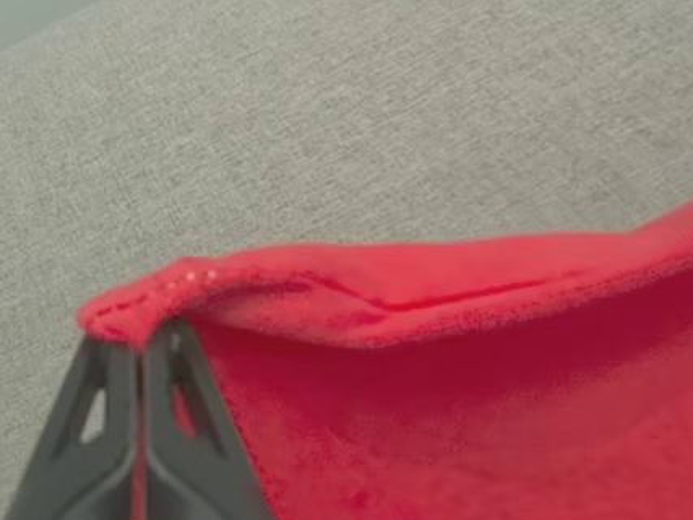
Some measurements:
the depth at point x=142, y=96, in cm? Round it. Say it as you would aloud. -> Thirty centimetres.
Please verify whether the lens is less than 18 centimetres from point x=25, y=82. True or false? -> False.
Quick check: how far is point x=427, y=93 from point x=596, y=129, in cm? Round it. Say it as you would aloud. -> Five centimetres.
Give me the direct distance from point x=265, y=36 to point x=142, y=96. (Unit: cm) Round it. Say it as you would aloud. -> Five centimetres.
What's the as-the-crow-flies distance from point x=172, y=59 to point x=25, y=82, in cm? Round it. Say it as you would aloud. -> Seven centimetres.
